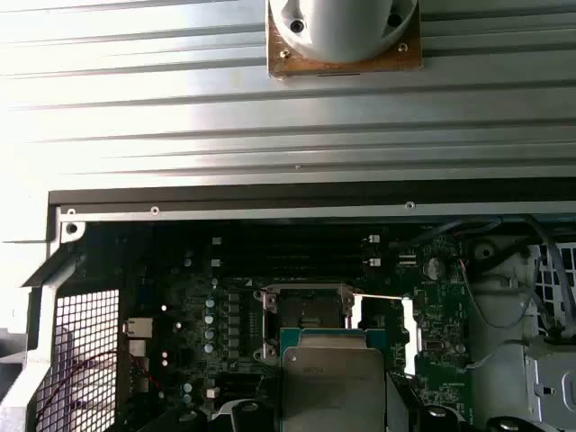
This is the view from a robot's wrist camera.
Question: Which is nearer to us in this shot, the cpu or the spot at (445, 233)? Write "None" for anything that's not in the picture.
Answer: the cpu

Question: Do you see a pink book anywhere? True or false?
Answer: false

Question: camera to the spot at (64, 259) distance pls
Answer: 215mm

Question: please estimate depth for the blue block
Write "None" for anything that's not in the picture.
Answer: None

